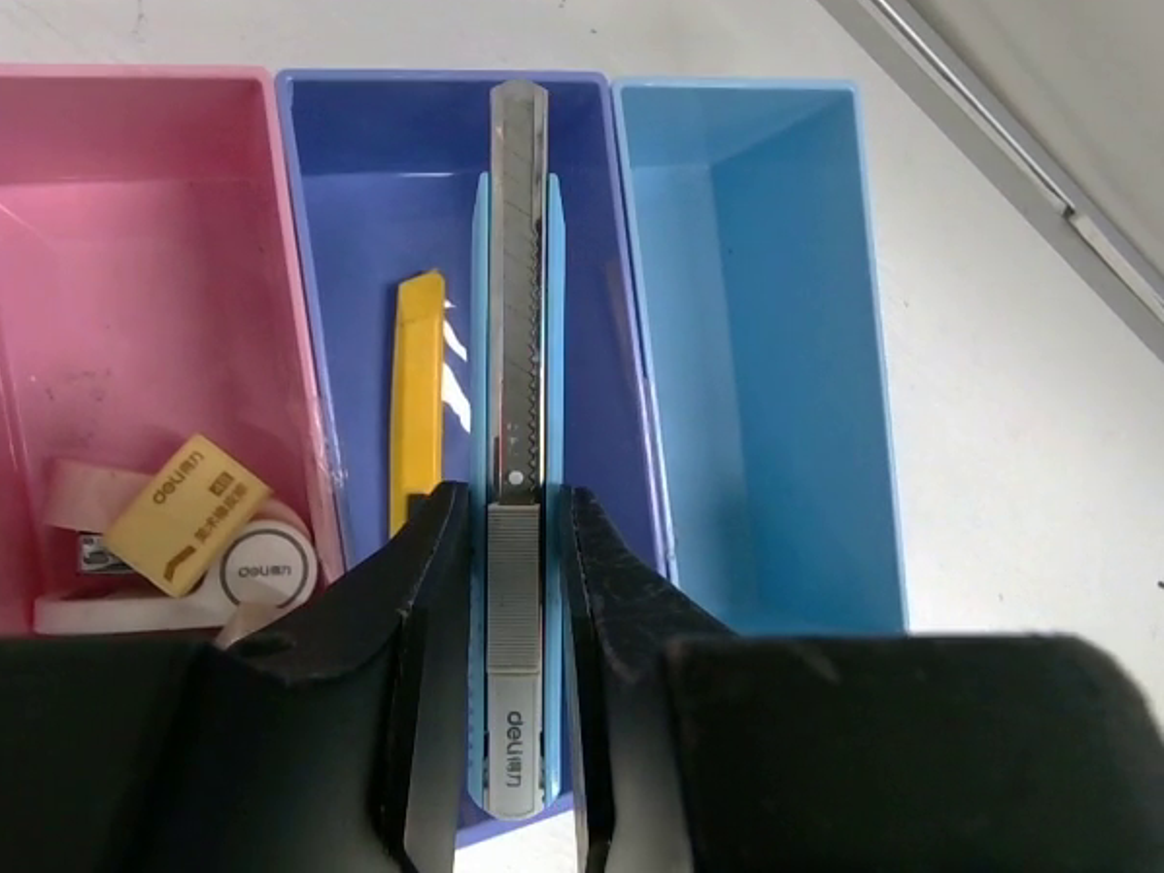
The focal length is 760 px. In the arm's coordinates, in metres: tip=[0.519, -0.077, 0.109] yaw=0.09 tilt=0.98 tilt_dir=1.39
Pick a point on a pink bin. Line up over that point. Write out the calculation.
Pink bin: pixel (111, 300)
Going straight down, the gripper lands at: (517, 500)
Offset right in the picture ~ -0.083 m
Offset up in the picture ~ 0.050 m
Picture right, in the arm's axes = (cos(yaw), sin(yaw)) = (cos(0.09), sin(0.09)) = (0.996, 0.090)
Picture up, in the arm's axes = (-sin(yaw), cos(yaw)) = (-0.090, 0.996)
Move = offset right * picture right + offset up * picture up = -0.083 * (0.996, 0.090) + 0.050 * (-0.090, 0.996) = (-0.087, 0.042) m
Target = tip + move = (0.519, -0.077) + (-0.087, 0.042) = (0.432, -0.035) m
Distance to move = sqrt((-0.087)**2 + 0.042**2) = 0.097 m
Lined up before the move (within 0.02 m)? 0.097 >= 0.02, so no
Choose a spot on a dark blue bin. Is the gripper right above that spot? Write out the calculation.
Dark blue bin: pixel (389, 148)
Going straight down, the gripper lands at: (517, 500)
Offset right in the picture ~ -0.015 m
Offset up in the picture ~ 0.089 m
Picture right, in the arm's axes = (cos(yaw), sin(yaw)) = (cos(0.09), sin(0.09)) = (0.996, 0.090)
Picture up, in the arm's axes = (-sin(yaw), cos(yaw)) = (-0.090, 0.996)
Move = offset right * picture right + offset up * picture up = -0.015 * (0.996, 0.090) + 0.089 * (-0.090, 0.996) = (-0.023, 0.087) m
Target = tip + move = (0.519, -0.077) + (-0.023, 0.087) = (0.496, 0.010) m
Distance to move = sqrt((-0.023)**2 + 0.087**2) = 0.090 m
Lined up (within 0.02 m)? 0.090 >= 0.02, so no
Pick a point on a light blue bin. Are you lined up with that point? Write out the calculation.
Light blue bin: pixel (751, 255)
Going straight down, the gripper lands at: (517, 500)
Offset right in the picture ~ 0.103 m
Offset up in the picture ~ 0.071 m
Picture right, in the arm's axes = (cos(yaw), sin(yaw)) = (cos(0.09), sin(0.09)) = (0.996, 0.090)
Picture up, in the arm's axes = (-sin(yaw), cos(yaw)) = (-0.090, 0.996)
Move = offset right * picture right + offset up * picture up = 0.103 * (0.996, 0.090) + 0.071 * (-0.090, 0.996) = (0.096, 0.080) m
Target = tip + move = (0.519, -0.077) + (0.096, 0.080) = (0.615, 0.003) m
Distance to move = sqrt(0.096**2 + 0.080**2) = 0.125 m
Lined up (within 0.02 m)? 0.125 >= 0.02, so no
